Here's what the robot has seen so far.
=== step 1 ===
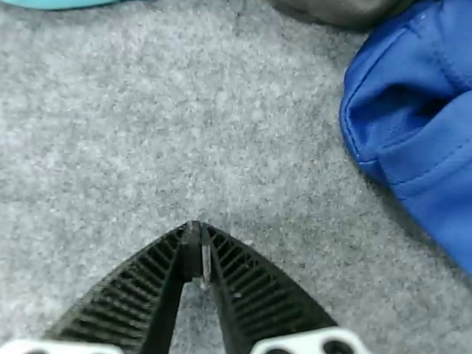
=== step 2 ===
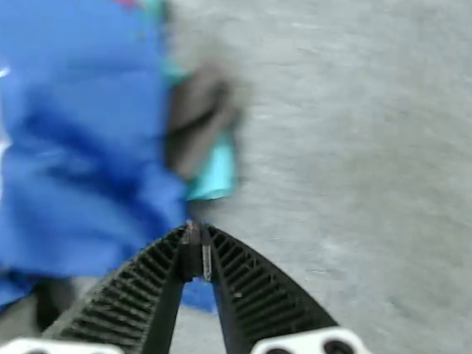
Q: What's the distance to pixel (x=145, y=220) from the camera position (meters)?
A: 0.261 m
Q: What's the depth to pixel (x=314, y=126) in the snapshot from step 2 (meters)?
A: 0.271 m
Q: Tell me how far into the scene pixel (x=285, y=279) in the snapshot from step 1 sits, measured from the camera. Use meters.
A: 0.098 m
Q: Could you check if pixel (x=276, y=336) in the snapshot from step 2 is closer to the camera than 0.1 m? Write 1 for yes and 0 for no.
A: 1
